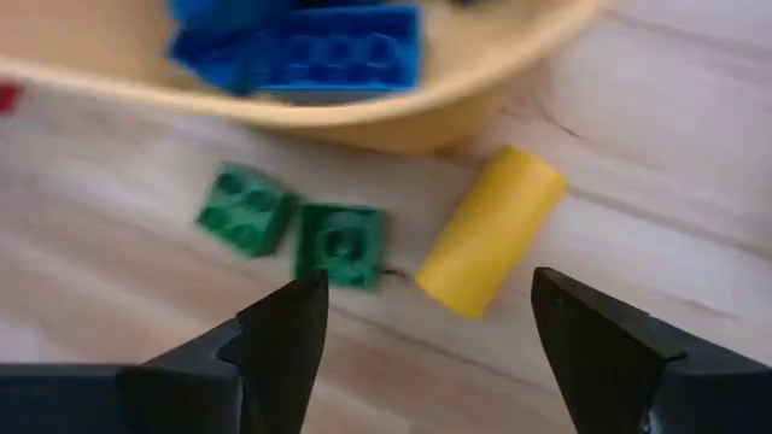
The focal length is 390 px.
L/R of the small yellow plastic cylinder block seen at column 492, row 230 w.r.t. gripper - right
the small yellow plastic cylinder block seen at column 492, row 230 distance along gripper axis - 3.4 cm
